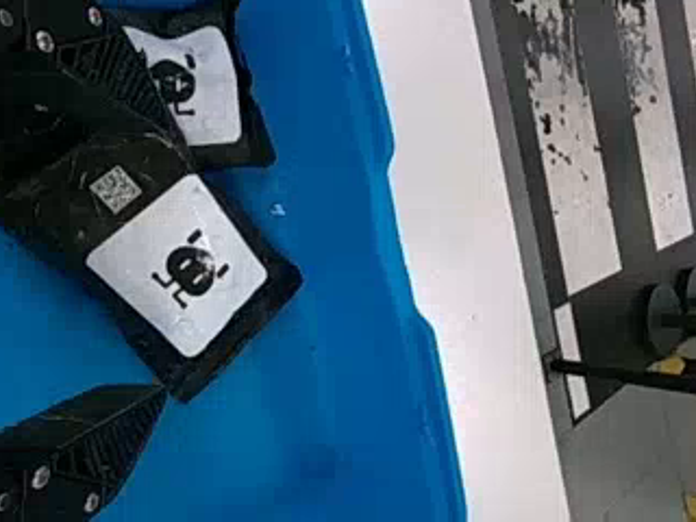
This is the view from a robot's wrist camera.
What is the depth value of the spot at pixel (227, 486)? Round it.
25 centimetres

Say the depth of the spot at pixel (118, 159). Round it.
18 centimetres

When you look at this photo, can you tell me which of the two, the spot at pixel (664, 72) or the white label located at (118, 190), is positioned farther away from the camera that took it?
the spot at pixel (664, 72)

